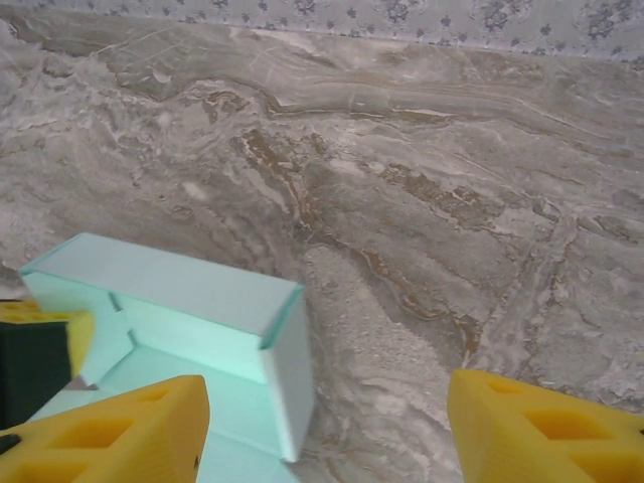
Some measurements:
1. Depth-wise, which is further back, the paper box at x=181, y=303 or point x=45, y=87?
Looking at the paper box at x=181, y=303 and point x=45, y=87, the one further back is point x=45, y=87.
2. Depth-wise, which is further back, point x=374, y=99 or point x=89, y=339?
Looking at point x=374, y=99 and point x=89, y=339, the one further back is point x=374, y=99.
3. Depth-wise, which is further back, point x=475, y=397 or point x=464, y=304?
Looking at point x=475, y=397 and point x=464, y=304, the one further back is point x=464, y=304.
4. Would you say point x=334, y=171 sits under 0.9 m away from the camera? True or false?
true
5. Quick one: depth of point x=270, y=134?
Point x=270, y=134 has a depth from the camera of 0.430 m.
